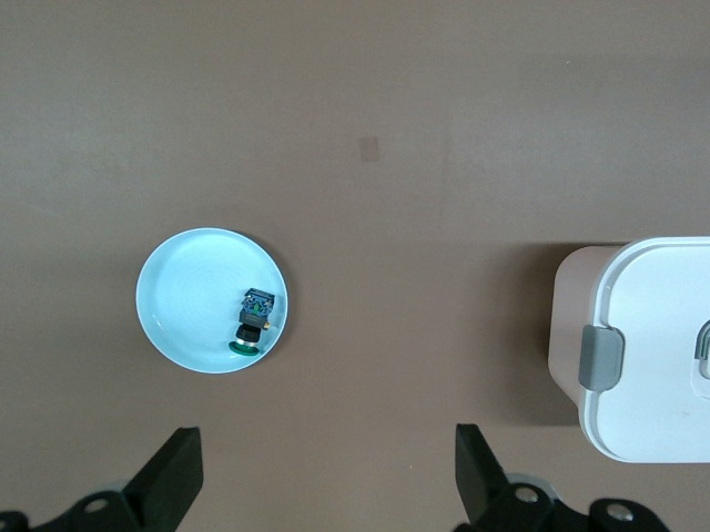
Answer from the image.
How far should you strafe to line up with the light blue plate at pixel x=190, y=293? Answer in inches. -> 8.0 inches left
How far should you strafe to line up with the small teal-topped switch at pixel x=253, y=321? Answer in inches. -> 4.6 inches left
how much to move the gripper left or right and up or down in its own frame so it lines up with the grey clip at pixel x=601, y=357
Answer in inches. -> 9.6 inches right / 1.7 inches down
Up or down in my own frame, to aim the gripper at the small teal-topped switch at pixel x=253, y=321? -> down
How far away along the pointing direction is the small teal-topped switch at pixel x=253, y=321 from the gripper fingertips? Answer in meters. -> 0.355 meters
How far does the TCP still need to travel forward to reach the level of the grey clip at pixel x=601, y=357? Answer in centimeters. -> 24.4 centimeters
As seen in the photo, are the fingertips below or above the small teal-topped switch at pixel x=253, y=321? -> below
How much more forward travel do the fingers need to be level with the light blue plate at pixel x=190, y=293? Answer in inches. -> 14.9 inches
